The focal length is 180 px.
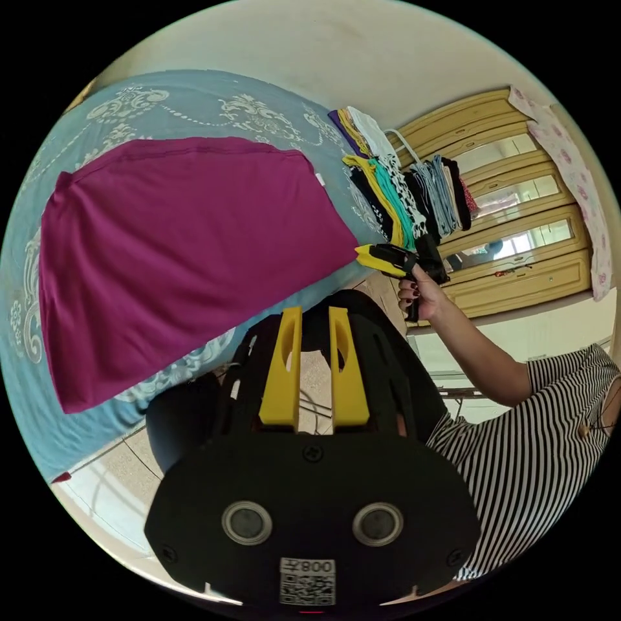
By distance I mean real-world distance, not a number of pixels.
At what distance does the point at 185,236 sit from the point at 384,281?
6.236 feet

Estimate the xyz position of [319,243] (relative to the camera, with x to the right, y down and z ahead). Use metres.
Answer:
(0.014, -0.143, 0.344)

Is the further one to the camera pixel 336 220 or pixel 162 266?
pixel 336 220

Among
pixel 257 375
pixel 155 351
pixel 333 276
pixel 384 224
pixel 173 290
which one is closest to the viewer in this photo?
pixel 257 375

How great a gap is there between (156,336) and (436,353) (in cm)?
226.9

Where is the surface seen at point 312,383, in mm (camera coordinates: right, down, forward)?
(0, 395, 1019)

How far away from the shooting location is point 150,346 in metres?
0.15

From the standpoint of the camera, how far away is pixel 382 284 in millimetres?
1790

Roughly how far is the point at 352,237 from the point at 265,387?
0.41 m

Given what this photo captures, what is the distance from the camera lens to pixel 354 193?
0.56 metres

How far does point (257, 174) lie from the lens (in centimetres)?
29.3

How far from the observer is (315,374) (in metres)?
1.05

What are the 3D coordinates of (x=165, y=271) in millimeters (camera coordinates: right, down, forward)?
(-179, -54, 174)

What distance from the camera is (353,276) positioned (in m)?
0.44

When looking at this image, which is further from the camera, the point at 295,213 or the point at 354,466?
the point at 295,213

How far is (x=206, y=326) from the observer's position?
0.19 metres

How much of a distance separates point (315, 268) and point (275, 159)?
0.959 ft

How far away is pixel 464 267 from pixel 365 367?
197.0 centimetres

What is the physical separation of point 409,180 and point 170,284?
41.92 inches

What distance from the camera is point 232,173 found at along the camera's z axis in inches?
10.17

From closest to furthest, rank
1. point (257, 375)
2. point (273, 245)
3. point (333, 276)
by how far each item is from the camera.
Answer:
1. point (257, 375)
2. point (273, 245)
3. point (333, 276)

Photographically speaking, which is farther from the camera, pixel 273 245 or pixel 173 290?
pixel 273 245

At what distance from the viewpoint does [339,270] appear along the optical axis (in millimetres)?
395
